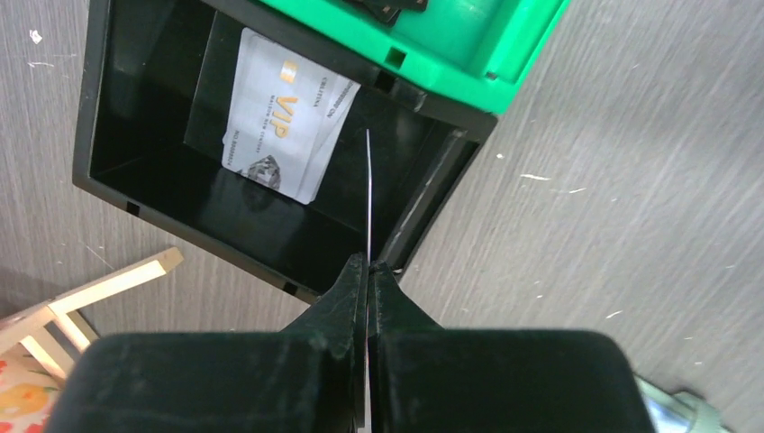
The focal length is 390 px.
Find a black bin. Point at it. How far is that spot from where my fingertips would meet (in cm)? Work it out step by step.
Where the fingertips would meet: at (369, 268), depth ≈ 14.9 cm
Black bin: at (152, 110), depth ≈ 21.7 cm
Forward = object depth − fingertip depth = 21.7 − 14.9 = 6.8 cm
Right of the fingertips ≈ -12.3 cm
Down from the fingertips ≈ -8.0 cm
Total distance = √(forward² + right² + down²) = √(6.8² + (-12.3)² + (-8.0)²) = 16.2 cm
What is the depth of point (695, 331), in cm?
25.7
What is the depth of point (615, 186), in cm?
22.9
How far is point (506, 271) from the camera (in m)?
0.263
